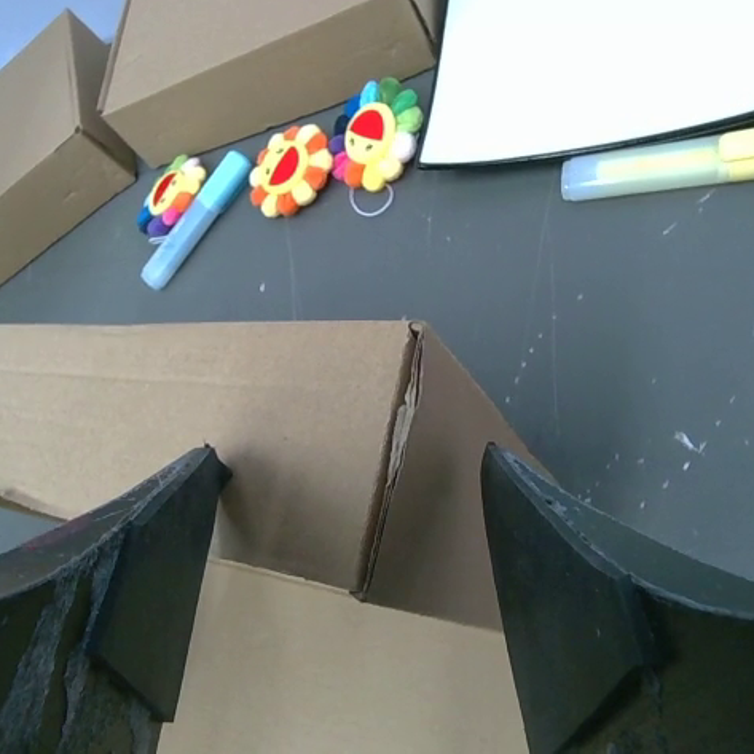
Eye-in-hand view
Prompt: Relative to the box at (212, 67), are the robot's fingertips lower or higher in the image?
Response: Lower

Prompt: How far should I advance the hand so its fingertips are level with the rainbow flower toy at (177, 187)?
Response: 33.1 cm

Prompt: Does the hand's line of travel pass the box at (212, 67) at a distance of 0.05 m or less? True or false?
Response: False

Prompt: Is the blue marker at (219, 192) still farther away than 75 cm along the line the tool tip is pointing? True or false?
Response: False

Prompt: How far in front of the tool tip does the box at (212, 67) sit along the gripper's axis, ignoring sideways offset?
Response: 35.9 cm

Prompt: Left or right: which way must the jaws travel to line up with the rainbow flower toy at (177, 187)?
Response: Left

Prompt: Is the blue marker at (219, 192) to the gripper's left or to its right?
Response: Left

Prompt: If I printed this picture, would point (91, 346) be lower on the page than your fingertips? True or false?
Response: False

